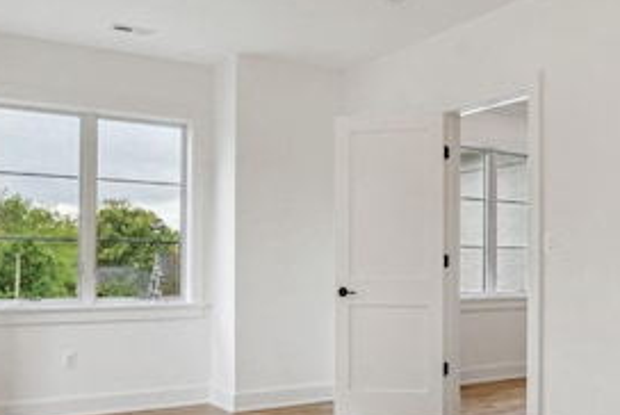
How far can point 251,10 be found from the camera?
459cm

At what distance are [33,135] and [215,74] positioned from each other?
1.41m

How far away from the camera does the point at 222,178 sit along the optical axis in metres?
5.66

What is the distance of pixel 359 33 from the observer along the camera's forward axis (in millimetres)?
4984

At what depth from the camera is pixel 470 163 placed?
7084 mm

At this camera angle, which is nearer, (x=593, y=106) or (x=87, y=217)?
(x=593, y=106)

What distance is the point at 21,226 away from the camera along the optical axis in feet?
17.1

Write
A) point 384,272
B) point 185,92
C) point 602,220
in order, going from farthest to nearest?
point 185,92, point 384,272, point 602,220

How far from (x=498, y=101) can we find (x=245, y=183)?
198cm

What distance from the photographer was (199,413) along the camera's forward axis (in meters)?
5.19

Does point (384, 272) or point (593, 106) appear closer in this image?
point (593, 106)

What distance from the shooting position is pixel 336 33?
500cm

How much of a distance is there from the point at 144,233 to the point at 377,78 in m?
2.10

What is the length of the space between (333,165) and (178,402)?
2.15 metres

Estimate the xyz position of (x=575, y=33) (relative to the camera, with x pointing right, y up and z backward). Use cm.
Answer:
(142, 92, -392)

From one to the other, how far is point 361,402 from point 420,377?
0.44 metres

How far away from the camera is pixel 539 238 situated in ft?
13.1

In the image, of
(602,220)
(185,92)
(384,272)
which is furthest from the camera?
(185,92)

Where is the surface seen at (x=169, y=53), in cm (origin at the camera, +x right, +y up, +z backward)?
(-99, 108, -556)

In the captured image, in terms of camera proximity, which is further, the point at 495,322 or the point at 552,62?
the point at 495,322

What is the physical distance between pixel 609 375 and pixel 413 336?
1.50 metres

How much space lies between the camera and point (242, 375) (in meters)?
5.32

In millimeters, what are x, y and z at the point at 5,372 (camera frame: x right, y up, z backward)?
(-2028, -1125, -4983)
